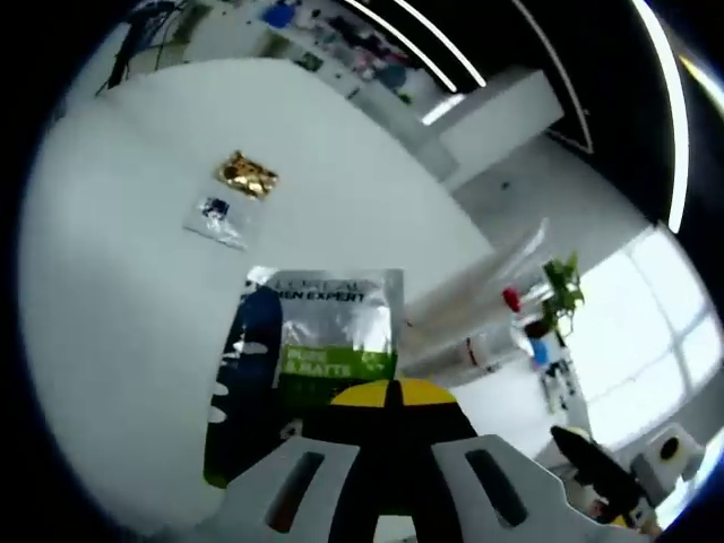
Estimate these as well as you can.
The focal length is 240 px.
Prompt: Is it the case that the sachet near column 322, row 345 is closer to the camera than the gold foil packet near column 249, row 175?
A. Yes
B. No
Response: A. Yes

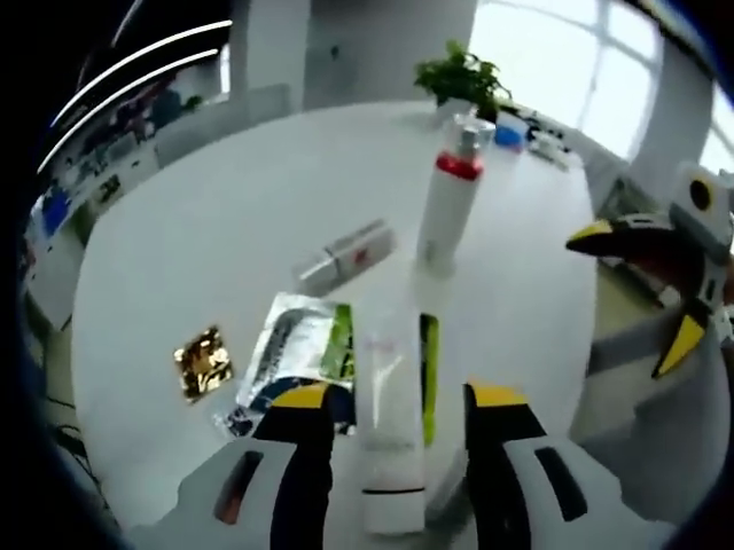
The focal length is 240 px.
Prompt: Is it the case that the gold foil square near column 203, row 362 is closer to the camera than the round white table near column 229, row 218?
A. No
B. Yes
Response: B. Yes

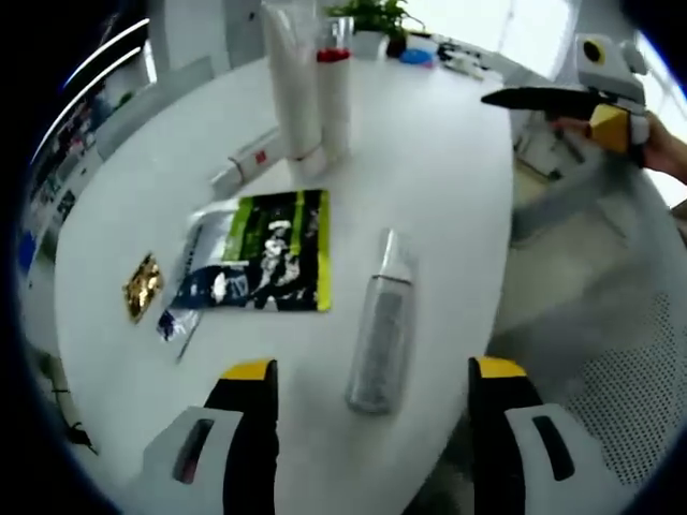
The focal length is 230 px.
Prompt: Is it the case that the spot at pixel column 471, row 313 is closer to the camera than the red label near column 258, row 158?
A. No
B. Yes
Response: B. Yes

